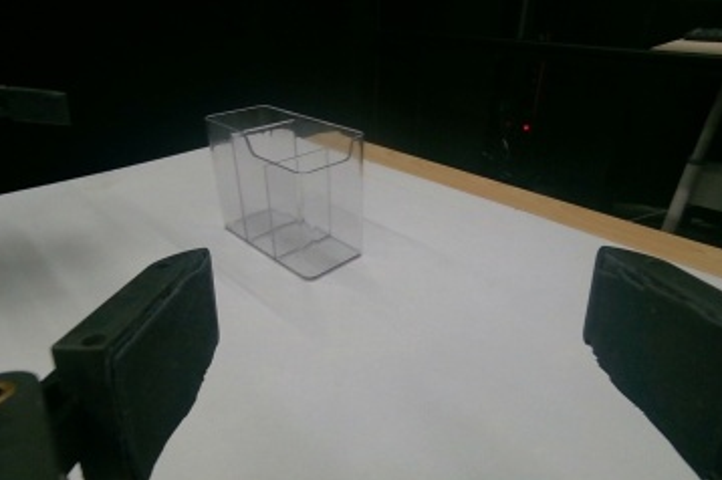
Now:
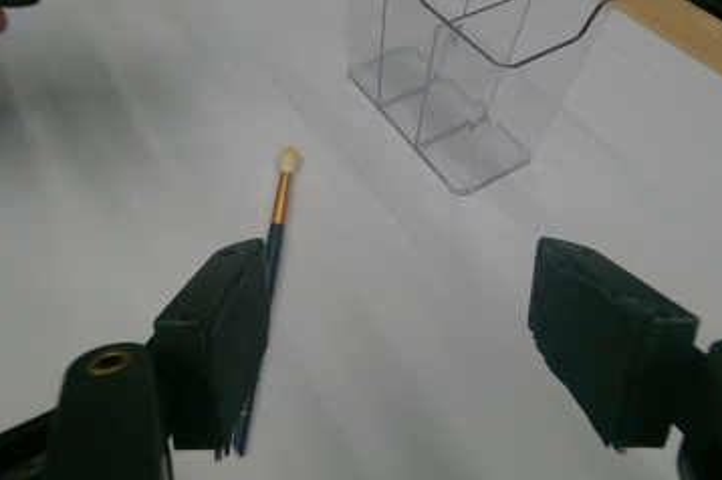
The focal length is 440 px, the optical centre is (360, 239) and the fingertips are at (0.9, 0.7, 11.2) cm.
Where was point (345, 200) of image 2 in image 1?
[222, 298]
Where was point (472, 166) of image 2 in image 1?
[318, 263]
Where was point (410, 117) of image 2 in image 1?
[270, 243]
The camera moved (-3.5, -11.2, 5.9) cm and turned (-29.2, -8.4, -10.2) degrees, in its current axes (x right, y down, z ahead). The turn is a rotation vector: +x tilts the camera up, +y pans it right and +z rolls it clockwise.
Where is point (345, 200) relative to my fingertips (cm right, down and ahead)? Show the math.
In image 1: (222, 298)
Lens distortion: small
Corrected for the turn = (222, 298) rotated by (29.2, 8.4, 10.2) degrees = (296, 46)
Shift in y = 46 - 200 = -154 px
Pixels from centre = 46 - 239 = -193 px
Depth = (focal length * move down - pixels from centre * move ahead) / shift = (440 * (-11.2) - (-193) * 5.9) / (-154) = (-4928 - (-1138.7)) / (-154) = -3789.3 / (-154) = 24.6 cm
Right of the camera = (x - centre x) * depth / focal length = (345 - 360) * 24.6 / 440 = -0.8 cm
Down from the camera = (y - centre y) * depth / focal length = (200 - 239) * 24.6 / 440 = -2.2 cm
From the fingertips = (right, down, depth) - fingertips = (-0.8, -2.2, 24.6) - (0.9, 0.7, 11.2) = (-1.7, -2.9, 13.4) cm
Would closing now pinch that exact spot? no
